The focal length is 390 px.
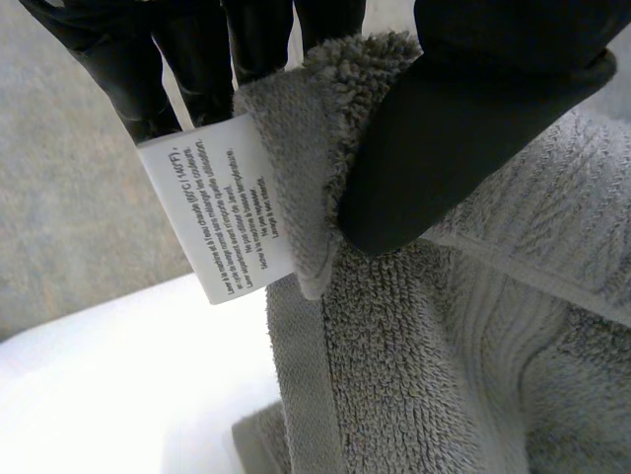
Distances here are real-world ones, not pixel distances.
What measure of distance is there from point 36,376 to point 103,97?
1.217ft

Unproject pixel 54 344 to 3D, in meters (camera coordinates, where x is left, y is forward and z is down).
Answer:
(0.342, 0.501, 0.136)

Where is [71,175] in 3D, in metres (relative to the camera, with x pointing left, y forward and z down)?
(0.351, 0.551, -0.093)

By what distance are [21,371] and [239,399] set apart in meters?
0.32

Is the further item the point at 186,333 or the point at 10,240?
the point at 10,240

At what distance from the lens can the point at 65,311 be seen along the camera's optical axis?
1.933ft

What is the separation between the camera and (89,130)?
1.785 feet

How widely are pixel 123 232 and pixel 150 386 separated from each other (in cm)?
31.7

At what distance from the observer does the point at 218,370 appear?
1.142 feet

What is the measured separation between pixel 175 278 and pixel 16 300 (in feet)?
0.74

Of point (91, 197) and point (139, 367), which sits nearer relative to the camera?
point (139, 367)

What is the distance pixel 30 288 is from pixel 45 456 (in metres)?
0.35

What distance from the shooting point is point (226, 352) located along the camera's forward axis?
37.4 cm

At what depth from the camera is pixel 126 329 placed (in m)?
0.48

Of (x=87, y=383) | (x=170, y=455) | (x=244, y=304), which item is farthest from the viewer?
(x=244, y=304)

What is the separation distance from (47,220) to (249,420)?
18.42 inches

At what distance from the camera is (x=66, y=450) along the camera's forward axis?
0.982 ft

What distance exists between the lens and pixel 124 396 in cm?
34.6

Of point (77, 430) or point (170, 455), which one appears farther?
point (77, 430)

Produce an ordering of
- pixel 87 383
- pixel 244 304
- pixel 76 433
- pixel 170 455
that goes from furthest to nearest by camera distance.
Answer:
pixel 244 304 > pixel 87 383 > pixel 76 433 > pixel 170 455

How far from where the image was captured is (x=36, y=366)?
0.45 m

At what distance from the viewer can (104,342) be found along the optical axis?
0.46 m

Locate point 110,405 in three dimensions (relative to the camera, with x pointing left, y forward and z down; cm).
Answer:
(18.2, 33.9, 14.6)
